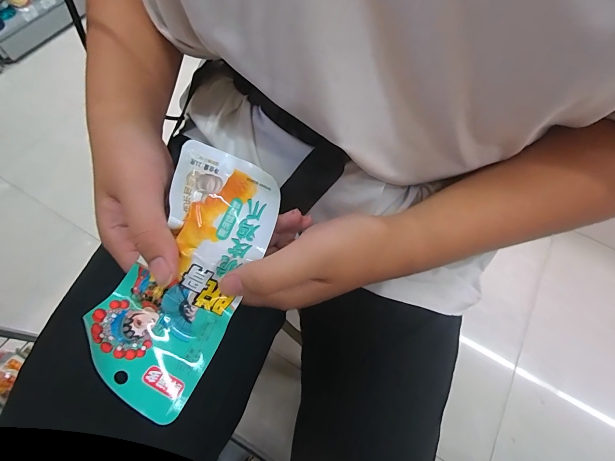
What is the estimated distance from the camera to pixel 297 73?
19.2 centimetres

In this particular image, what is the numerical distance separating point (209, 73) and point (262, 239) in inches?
8.05

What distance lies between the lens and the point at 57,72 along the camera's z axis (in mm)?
1327

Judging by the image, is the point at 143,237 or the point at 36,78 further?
the point at 36,78

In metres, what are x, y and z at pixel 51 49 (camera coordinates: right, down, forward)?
(-0.999, -0.705, 1.319)

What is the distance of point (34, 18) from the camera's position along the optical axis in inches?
49.68

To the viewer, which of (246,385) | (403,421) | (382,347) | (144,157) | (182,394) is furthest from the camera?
(382,347)

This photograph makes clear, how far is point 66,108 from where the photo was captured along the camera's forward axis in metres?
1.345

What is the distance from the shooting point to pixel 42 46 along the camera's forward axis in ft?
4.280

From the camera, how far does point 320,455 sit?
39.9cm

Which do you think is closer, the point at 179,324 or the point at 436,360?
the point at 179,324

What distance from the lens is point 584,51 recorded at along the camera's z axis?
15.2 cm

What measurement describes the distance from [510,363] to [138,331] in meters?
0.993

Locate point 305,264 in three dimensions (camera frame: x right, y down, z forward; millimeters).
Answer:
(-1, 19, 195)

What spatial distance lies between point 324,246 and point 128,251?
0.426 ft

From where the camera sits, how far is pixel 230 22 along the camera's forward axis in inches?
8.40

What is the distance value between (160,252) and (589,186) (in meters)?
0.291

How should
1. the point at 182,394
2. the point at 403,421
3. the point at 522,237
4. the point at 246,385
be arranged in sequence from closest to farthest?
the point at 182,394 → the point at 522,237 → the point at 246,385 → the point at 403,421

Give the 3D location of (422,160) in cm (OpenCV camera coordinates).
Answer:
(8.7, -5.3, 25.5)

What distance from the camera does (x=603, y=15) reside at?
139mm

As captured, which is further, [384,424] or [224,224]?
[384,424]

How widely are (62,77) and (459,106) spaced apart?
5.370ft

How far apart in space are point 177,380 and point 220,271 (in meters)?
0.069
